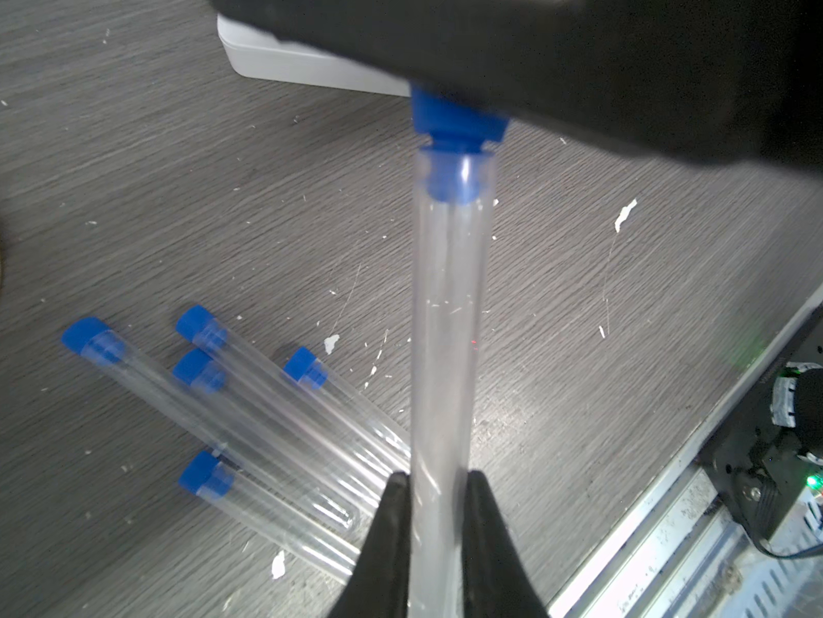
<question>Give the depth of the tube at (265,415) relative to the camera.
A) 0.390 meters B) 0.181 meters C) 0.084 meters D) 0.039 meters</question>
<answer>B</answer>
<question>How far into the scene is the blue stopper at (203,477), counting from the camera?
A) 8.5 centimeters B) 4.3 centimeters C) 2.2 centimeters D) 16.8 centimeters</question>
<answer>D</answer>
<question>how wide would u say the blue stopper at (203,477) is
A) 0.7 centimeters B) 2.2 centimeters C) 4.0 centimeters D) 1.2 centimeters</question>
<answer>B</answer>
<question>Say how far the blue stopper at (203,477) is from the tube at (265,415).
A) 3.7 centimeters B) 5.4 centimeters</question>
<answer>A</answer>
